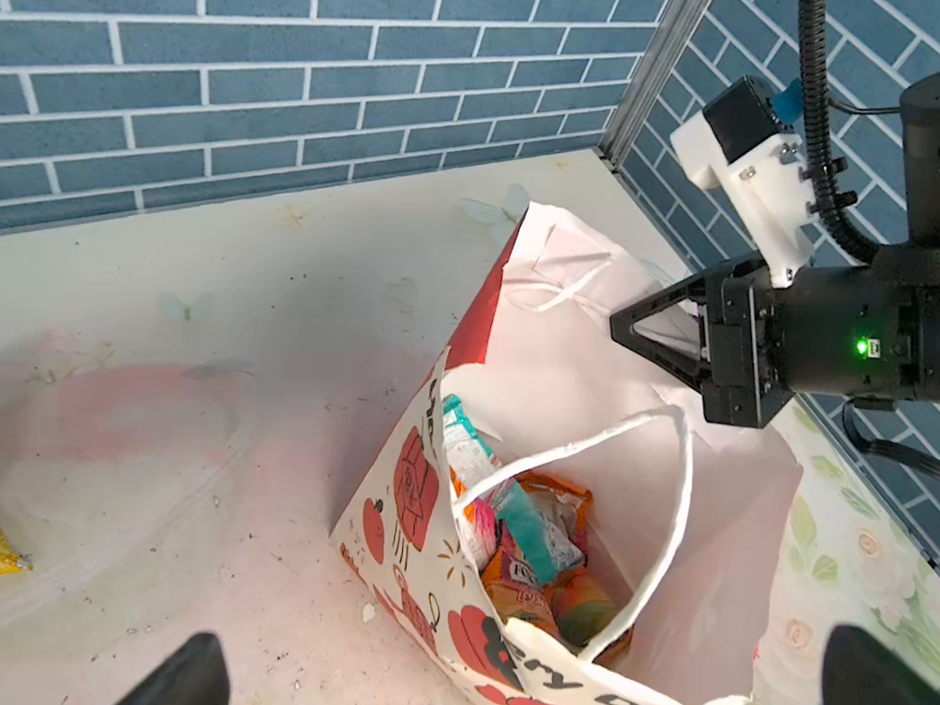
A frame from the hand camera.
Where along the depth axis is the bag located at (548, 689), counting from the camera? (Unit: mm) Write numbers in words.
two hundred fifty-five millimetres

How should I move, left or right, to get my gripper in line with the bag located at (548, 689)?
right

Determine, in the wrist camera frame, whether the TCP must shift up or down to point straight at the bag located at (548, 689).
down

